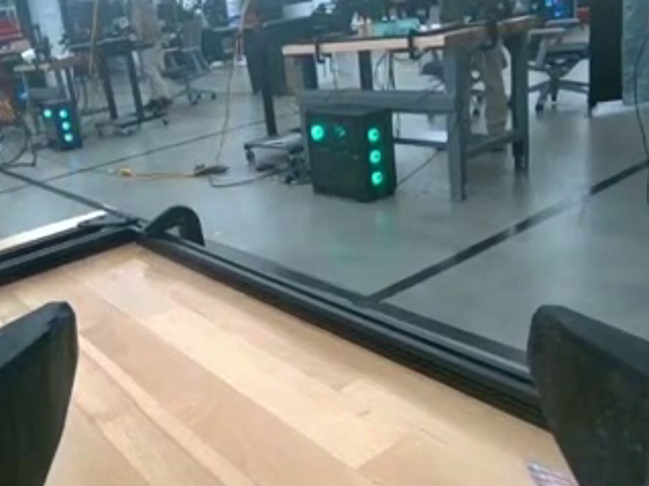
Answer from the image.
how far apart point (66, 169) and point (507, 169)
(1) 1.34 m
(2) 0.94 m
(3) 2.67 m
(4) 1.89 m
3
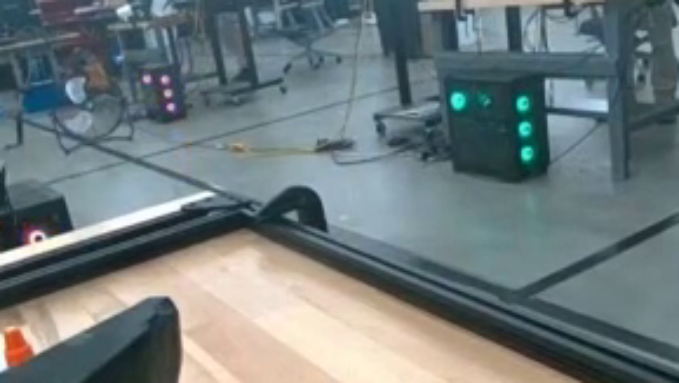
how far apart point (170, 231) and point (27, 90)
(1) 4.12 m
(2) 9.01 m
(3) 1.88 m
1
